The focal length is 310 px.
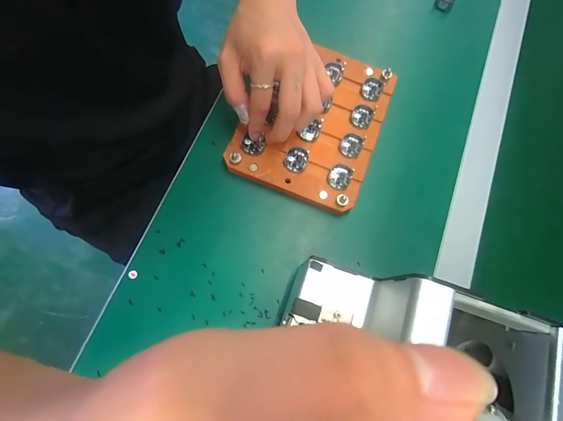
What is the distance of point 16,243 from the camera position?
99.3 cm

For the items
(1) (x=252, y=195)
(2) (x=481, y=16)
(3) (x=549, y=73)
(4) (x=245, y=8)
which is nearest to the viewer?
(4) (x=245, y=8)

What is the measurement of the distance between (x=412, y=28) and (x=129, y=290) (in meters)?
0.521

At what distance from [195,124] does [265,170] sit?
0.746 ft

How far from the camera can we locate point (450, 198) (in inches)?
14.15

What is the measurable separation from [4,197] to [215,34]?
3.361ft

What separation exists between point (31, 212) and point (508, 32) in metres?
1.338

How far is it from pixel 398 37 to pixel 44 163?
0.505 meters

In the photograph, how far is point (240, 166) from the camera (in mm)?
329

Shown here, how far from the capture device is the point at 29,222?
1031mm

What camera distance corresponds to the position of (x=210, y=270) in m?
0.313

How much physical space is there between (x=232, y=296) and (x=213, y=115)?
206mm

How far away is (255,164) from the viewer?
1.087 ft

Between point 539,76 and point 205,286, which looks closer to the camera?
point 205,286

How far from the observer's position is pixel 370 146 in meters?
0.348

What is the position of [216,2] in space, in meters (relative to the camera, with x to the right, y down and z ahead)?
(-0.279, -0.898, 1.328)

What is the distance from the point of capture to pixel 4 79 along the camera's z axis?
0.866 feet

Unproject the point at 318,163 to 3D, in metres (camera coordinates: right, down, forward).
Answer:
(0.041, -0.052, 0.342)

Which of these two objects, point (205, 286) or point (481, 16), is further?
point (481, 16)

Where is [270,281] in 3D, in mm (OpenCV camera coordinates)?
(-11, 72, 314)

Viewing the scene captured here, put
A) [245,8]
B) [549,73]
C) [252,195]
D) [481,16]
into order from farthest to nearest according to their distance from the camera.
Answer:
[549,73], [481,16], [252,195], [245,8]

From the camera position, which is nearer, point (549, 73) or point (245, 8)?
point (245, 8)

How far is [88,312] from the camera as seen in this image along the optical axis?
0.921 meters
